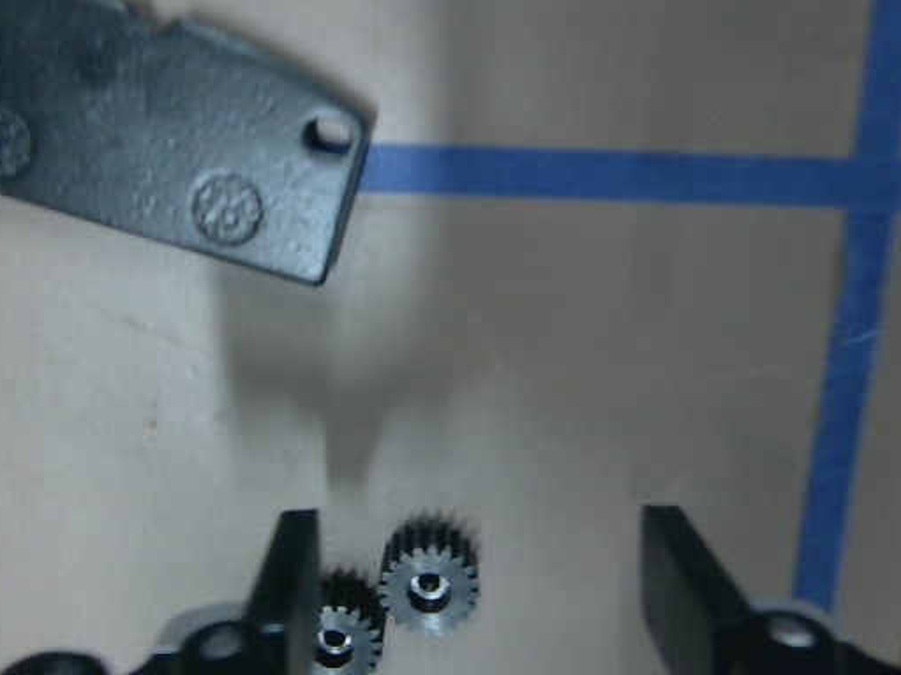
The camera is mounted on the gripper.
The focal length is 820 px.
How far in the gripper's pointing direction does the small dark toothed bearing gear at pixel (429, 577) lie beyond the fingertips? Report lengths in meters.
About 0.017 meters
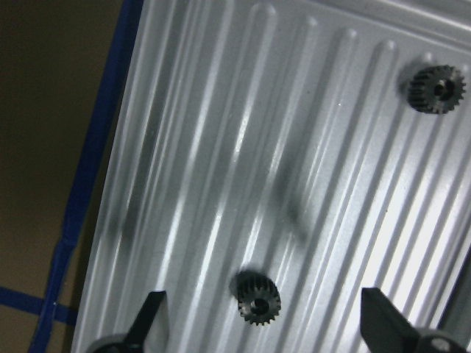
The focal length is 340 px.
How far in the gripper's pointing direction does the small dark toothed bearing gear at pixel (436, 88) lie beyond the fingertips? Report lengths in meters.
About 0.008 meters
